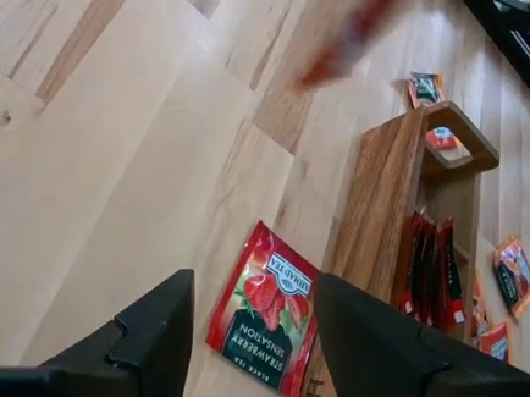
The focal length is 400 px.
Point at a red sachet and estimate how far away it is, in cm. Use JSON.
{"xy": [264, 324], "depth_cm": 21.2}
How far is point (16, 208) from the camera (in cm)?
16.2
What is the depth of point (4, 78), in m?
0.170
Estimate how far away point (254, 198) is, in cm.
23.3
